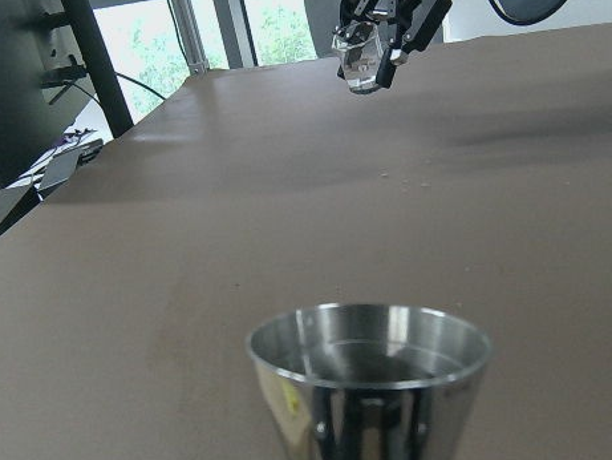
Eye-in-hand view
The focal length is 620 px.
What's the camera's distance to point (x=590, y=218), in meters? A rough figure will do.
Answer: Around 0.54 meters
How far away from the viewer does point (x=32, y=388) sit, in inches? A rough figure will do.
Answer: Around 19 inches
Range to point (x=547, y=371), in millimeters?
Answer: Around 396 millimeters
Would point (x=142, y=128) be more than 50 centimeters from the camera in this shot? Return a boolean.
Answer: True
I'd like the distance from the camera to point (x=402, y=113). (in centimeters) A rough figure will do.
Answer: Around 86 centimeters
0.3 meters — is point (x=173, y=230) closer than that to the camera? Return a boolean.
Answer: False
